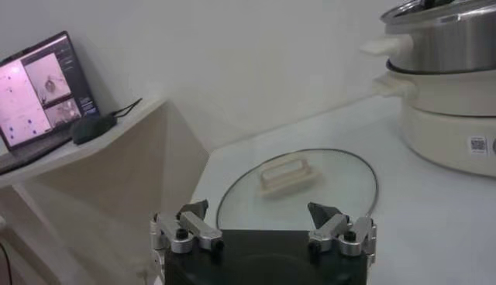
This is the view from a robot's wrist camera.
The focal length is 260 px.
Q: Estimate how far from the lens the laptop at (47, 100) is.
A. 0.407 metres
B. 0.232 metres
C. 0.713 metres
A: C. 0.713 metres
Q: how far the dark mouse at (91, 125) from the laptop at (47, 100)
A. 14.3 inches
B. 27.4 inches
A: A. 14.3 inches
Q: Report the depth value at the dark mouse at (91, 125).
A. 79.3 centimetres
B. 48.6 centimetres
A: B. 48.6 centimetres
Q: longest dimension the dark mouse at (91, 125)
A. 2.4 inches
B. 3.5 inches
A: B. 3.5 inches
